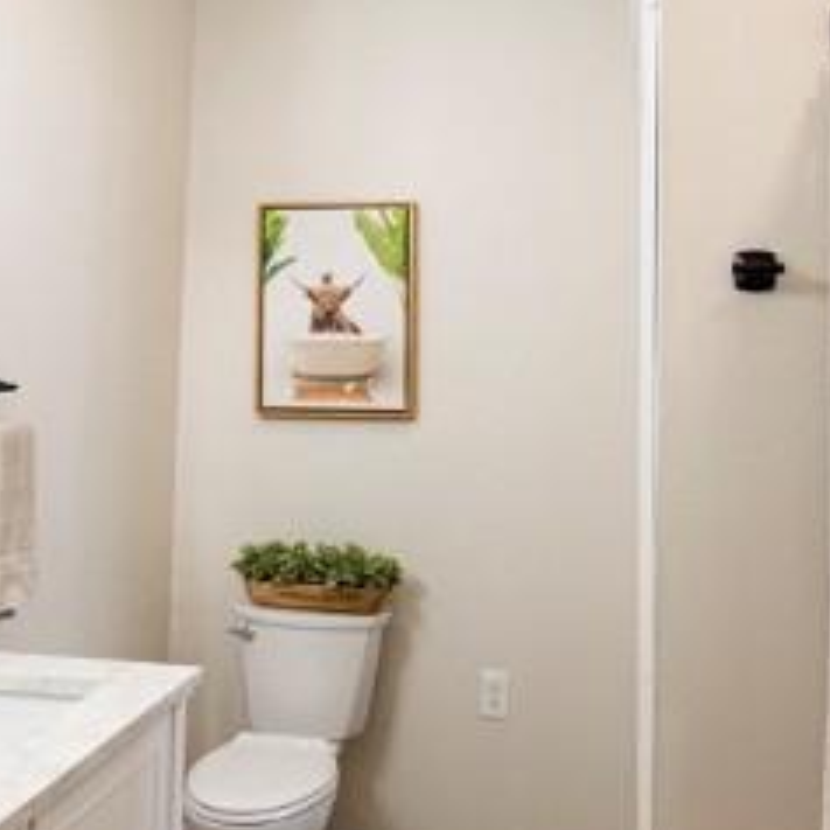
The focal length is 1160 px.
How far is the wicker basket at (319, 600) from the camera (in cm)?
295.7
